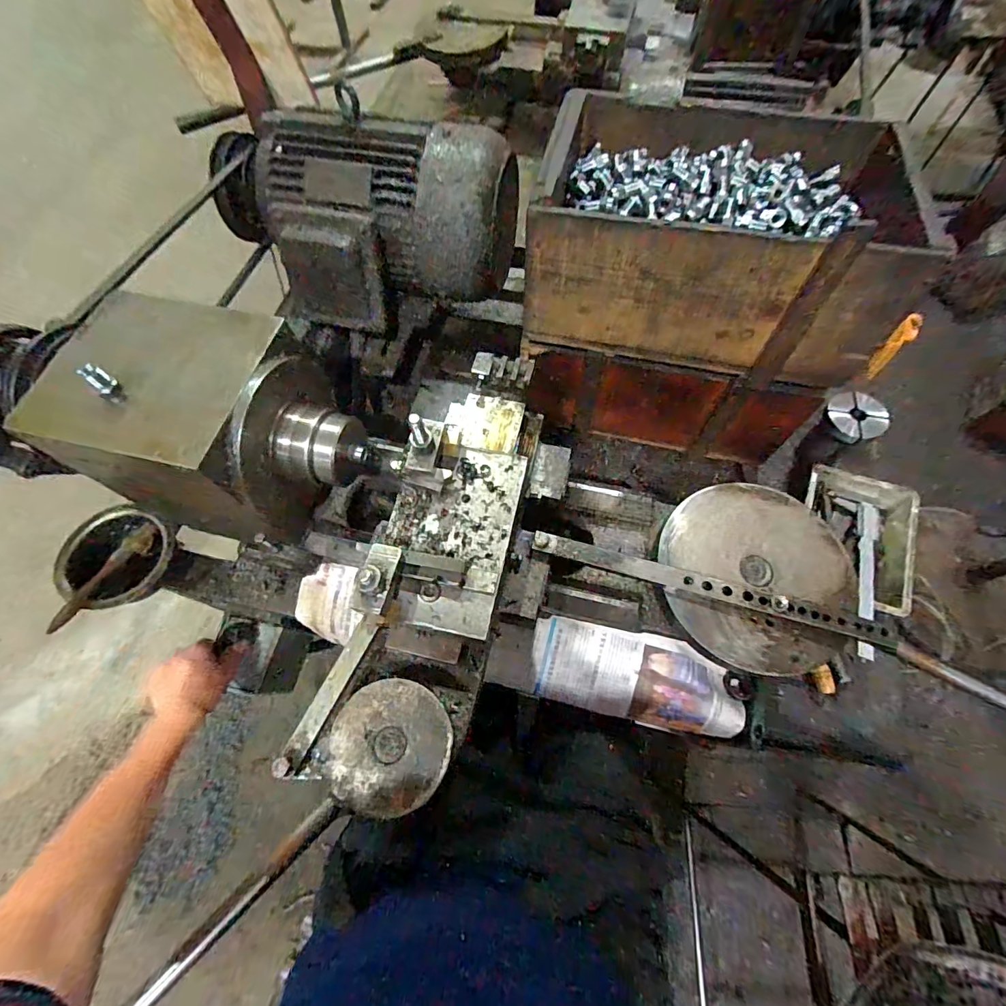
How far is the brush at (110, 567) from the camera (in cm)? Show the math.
Edge pixels: (45, 630), (158, 532)
Actual size parallel to the image plane ≈ 18.3 cm
Apparent size = √((158 − 45)² + (630 − 532)²) = 150 px
Focal length ≈ 460 px
Depth = focal length × actual size ÷ apparent size = 460 × 18.3 ÷ 150 = 56.1 cm
